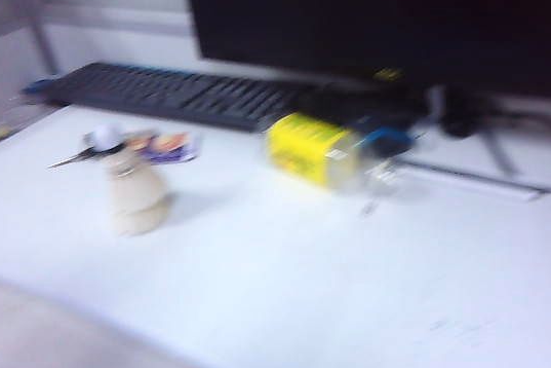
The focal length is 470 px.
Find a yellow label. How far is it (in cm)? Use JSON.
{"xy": [299, 139], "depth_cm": 49.7}
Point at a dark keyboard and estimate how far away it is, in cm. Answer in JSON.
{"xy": [214, 100], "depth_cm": 66.6}
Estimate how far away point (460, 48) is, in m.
0.460
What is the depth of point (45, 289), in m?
0.425
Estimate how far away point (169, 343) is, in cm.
36.9
